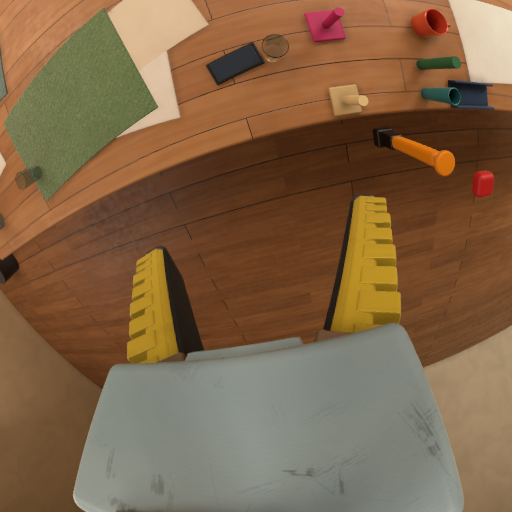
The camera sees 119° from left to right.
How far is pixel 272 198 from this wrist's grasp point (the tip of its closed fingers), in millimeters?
1510

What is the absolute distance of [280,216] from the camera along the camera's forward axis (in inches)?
65.99

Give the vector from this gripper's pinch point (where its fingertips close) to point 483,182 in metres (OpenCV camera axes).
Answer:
(0.374, -0.113, 0.132)

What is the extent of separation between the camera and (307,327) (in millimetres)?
2366

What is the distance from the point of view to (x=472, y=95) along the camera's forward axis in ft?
1.642

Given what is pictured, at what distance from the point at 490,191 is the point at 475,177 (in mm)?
42

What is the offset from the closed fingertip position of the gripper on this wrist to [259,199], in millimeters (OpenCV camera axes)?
(21, -365, 1465)

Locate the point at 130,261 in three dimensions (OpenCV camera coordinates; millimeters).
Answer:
(-1060, 46, 1903)

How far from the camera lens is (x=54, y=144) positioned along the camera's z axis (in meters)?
0.623

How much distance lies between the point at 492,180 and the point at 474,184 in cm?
3.9

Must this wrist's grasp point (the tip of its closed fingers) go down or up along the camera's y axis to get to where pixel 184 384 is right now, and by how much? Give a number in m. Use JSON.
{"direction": "down", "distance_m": 0.037}

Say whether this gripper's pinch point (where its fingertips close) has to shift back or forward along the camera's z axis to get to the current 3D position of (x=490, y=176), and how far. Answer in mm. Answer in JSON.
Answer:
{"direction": "forward", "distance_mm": 125}

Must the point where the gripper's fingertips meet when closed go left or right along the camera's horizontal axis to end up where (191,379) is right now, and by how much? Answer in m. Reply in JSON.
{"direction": "left", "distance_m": 0.016}

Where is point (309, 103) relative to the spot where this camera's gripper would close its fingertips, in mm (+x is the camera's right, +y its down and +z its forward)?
(152, -430, 466)

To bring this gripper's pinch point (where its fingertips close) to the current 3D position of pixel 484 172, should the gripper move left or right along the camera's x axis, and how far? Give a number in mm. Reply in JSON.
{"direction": "right", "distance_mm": 383}

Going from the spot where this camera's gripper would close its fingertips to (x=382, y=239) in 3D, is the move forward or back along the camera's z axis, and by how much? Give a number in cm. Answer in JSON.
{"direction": "back", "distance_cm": 5.5}

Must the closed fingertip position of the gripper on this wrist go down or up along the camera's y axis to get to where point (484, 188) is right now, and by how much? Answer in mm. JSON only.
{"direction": "up", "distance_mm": 105}

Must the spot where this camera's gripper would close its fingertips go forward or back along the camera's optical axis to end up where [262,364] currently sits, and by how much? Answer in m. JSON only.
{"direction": "back", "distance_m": 0.092}

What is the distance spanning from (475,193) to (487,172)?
0.150 ft

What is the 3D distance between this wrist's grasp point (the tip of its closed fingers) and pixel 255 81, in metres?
0.646
